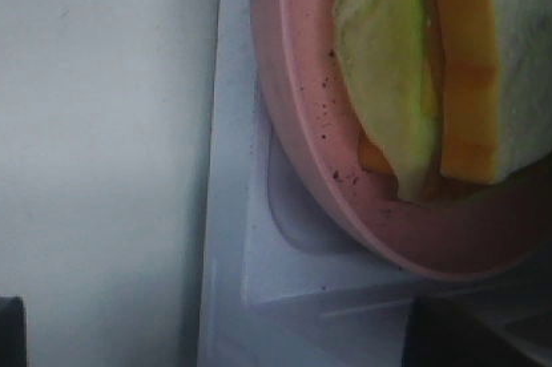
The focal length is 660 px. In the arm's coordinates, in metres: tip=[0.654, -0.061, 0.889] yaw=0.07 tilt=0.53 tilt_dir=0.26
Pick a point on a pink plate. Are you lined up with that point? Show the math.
Pink plate: at (467, 238)
Spot straight below the gripper: (8, 164)
Offset right in the image ≈ 0.162 m
Offset up in the image ≈ -0.034 m
Image right, in the arm's axes = (cos(yaw), sin(yaw)) = (cos(0.07), sin(0.07)) = (0.998, 0.070)
Image up, in the arm's axes = (-sin(yaw), cos(yaw)) = (-0.070, 0.998)
Move = offset right × image right + offset up × image up = 0.162 × (0.998, 0.070) + (-0.034) × (-0.070, 0.998) = (0.164, -0.023) m
New position = tip + move = (0.654, -0.061) + (0.164, -0.023) = (0.818, -0.084) m
Length of the move = √(0.164² + (-0.023)²) = 0.166 m
Lined up (within 0.02 m)? 0.166 ≥ 0.02, so no
